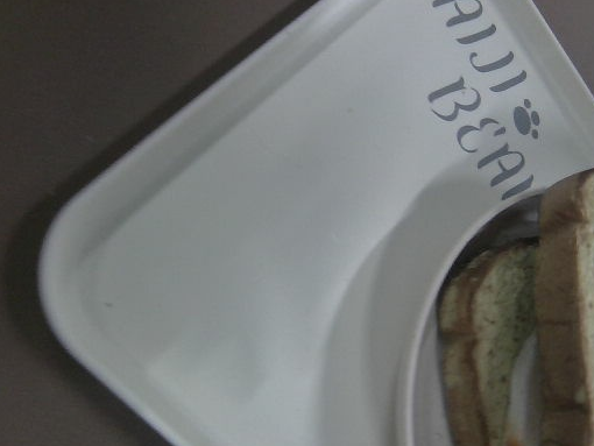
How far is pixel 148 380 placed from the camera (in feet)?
0.592

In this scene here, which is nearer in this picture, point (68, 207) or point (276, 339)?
point (68, 207)

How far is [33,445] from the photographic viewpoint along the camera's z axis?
0.164m

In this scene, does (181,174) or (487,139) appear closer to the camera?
(181,174)

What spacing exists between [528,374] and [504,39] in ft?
0.544

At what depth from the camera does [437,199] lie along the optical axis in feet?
0.799

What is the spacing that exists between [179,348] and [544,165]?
0.205m

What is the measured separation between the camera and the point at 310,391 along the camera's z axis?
0.205m

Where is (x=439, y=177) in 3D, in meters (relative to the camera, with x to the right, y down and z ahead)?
(0.065, -0.021, 0.245)

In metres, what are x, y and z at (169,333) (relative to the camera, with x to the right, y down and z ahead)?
(-0.043, 0.037, 0.185)

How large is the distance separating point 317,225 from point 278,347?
50 millimetres

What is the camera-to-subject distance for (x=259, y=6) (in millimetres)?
215

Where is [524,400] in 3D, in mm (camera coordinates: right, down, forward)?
(95, 74, 224)

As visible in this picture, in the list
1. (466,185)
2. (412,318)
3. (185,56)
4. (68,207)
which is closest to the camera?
(68,207)

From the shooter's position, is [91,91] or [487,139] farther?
[487,139]

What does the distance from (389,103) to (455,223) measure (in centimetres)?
6.3

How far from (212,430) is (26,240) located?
88mm

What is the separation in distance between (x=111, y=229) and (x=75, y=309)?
2.7 centimetres

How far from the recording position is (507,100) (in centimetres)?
27.1

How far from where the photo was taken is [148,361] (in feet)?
0.594

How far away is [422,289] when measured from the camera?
0.234 m

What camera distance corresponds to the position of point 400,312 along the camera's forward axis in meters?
0.227

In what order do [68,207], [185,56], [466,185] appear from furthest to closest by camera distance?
[466,185], [185,56], [68,207]
